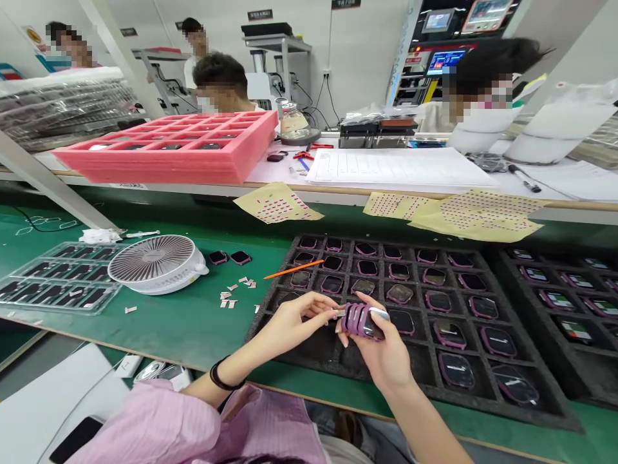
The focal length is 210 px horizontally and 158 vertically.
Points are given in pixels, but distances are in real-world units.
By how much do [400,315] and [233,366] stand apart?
281mm

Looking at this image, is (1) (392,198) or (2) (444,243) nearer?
(1) (392,198)

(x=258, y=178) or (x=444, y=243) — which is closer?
(x=258, y=178)

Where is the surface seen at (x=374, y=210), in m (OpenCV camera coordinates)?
(0.117, -0.053, 0.377)

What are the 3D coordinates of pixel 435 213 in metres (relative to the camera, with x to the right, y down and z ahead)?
(0.215, -0.041, 0.364)

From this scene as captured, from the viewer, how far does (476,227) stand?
37.6cm

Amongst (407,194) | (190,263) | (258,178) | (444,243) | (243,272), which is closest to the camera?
(407,194)

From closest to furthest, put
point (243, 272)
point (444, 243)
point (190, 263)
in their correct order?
point (190, 263)
point (243, 272)
point (444, 243)

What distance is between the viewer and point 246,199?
41.7cm

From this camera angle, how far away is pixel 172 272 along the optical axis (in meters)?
0.397

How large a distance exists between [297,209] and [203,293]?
31.4cm

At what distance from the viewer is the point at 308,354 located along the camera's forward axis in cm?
31.4

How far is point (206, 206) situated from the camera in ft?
2.701

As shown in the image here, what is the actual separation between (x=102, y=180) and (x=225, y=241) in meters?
0.304

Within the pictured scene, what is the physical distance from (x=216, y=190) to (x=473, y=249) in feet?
2.009

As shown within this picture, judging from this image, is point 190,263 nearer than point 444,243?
Yes

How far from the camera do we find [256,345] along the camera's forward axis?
0.248m

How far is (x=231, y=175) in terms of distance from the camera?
34.6cm

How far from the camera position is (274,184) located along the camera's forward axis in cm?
36.9

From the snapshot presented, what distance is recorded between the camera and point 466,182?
0.342 m

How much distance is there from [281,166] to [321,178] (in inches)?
4.54

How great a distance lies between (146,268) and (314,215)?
0.370 m

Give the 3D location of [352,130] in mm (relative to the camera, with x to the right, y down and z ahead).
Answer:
(100, -312, 482)
